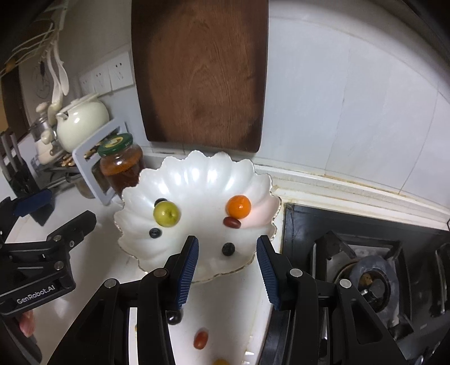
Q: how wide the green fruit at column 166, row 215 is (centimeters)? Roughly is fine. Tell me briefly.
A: I'd say 5cm.
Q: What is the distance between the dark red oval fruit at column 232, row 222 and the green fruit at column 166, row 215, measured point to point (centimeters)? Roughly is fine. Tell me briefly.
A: The distance is about 11cm.
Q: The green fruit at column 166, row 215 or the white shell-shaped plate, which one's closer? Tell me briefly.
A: The green fruit is closer to the camera.
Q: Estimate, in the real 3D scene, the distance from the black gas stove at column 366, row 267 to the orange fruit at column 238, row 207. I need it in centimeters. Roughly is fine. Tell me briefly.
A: I'd say 24cm.
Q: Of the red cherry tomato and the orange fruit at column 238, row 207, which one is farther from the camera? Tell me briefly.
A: It's the orange fruit.
